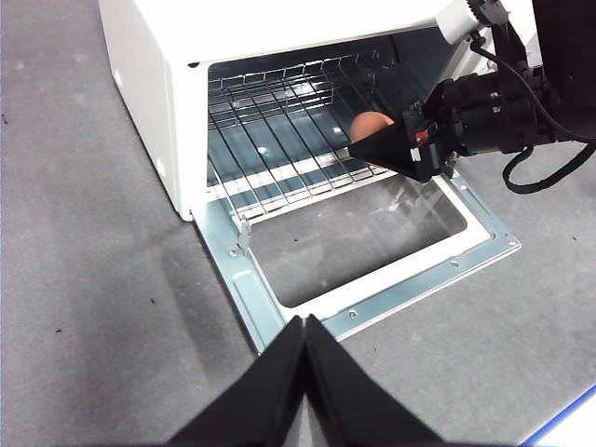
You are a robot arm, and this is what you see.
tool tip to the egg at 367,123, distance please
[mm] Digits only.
342
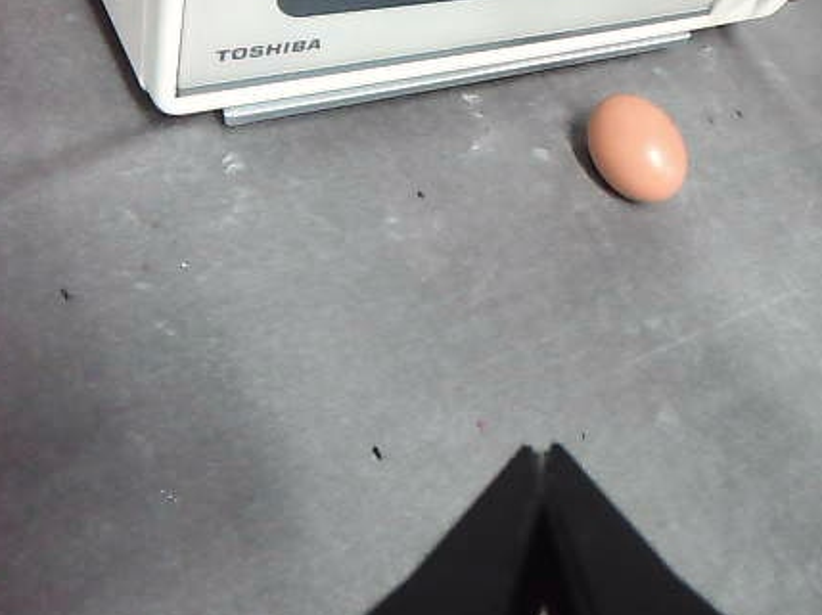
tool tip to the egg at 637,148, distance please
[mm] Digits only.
321
